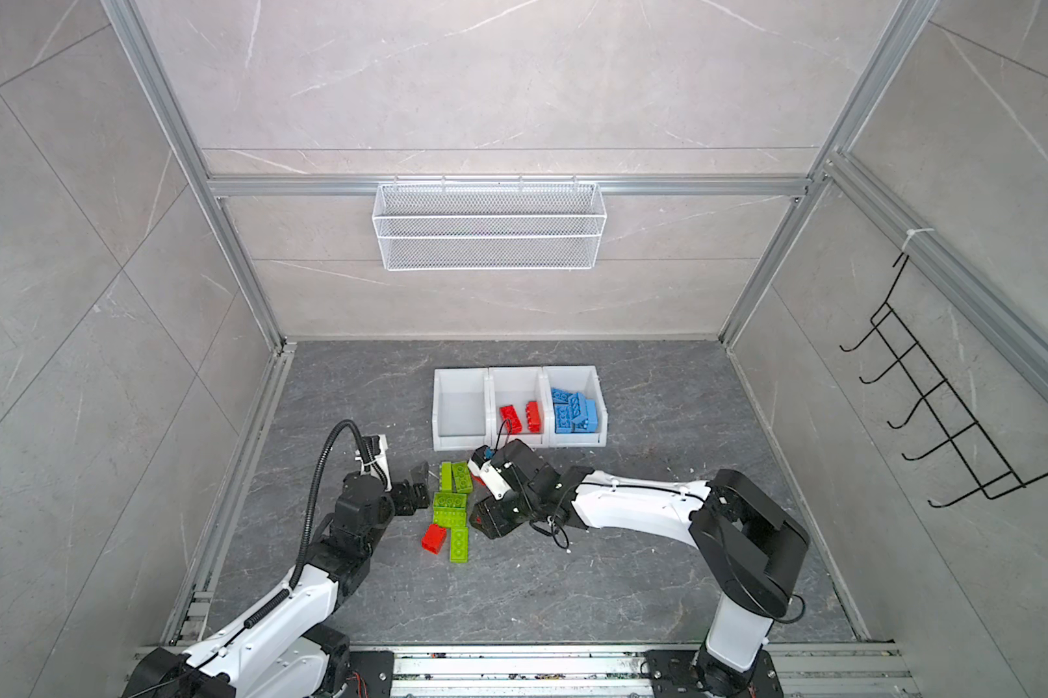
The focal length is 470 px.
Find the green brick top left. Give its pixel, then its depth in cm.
(446, 469), 95.6 cm
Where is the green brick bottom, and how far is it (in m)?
(459, 538), 0.892 m
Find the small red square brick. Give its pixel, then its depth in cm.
(434, 535), 88.9 cm
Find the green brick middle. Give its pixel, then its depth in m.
(440, 500), 0.927 m
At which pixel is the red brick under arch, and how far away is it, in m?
(533, 410), 1.054 m
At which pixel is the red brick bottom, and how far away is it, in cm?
(512, 422), 104.9 cm
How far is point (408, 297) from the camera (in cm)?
119.0
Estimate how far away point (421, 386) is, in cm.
113.5
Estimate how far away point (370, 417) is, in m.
1.08
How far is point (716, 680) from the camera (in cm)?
64.8
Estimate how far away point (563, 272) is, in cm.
111.0
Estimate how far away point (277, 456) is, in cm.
101.4
